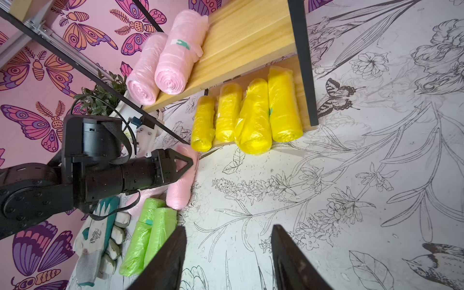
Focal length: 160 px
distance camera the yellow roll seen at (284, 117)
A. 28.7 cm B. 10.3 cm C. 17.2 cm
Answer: A. 28.7 cm
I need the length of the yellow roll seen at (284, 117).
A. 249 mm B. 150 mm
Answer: B. 150 mm
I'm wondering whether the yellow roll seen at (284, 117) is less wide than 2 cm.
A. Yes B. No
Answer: B. No
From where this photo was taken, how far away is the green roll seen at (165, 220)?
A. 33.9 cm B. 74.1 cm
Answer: A. 33.9 cm
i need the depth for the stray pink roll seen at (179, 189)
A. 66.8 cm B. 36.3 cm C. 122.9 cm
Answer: B. 36.3 cm
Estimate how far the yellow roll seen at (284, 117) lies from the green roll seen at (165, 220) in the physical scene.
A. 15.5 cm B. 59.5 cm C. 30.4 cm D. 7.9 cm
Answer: C. 30.4 cm
